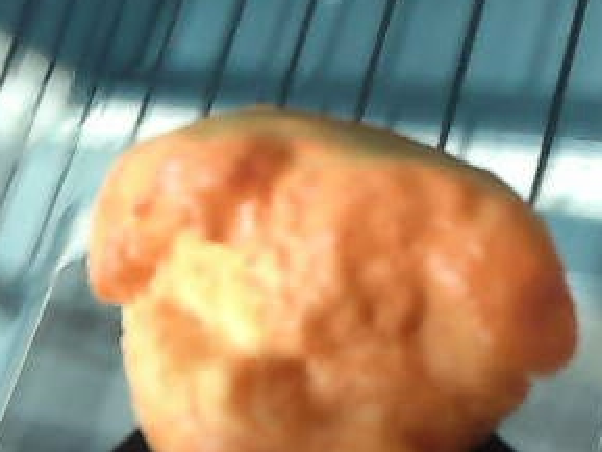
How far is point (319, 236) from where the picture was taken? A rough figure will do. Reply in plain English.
Close to 3 in.

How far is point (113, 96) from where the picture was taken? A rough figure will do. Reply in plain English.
Close to 12 in.

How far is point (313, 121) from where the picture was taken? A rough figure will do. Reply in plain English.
Close to 4 in.

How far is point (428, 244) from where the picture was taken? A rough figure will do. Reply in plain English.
Close to 3 in.

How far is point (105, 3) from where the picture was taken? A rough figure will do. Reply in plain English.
Close to 12 in.

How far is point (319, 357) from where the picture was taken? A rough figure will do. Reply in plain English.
Close to 3 in.

